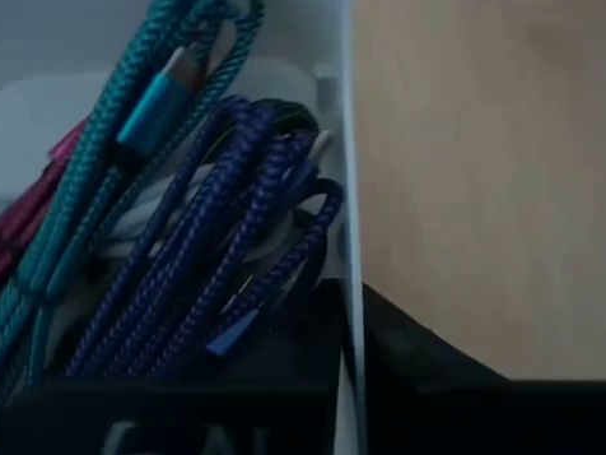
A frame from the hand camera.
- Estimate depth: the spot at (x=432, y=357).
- ~0.066 m
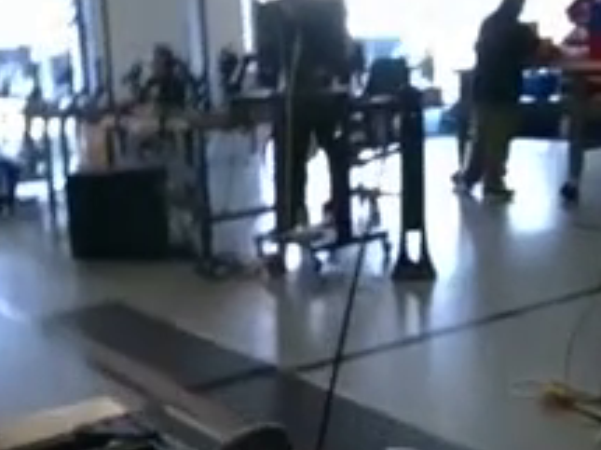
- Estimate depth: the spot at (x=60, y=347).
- ~3.825 m
